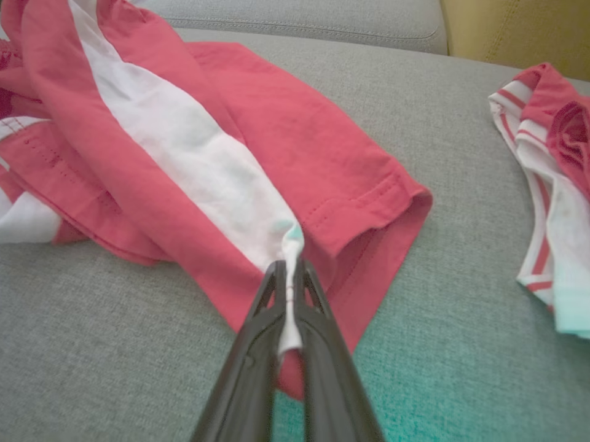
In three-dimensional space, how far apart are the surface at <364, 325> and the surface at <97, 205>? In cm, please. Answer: 12.3 cm
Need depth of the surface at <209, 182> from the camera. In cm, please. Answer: 12.0 cm
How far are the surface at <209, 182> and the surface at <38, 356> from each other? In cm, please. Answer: 9.4 cm
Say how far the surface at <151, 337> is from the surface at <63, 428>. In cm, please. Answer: 4.0 cm
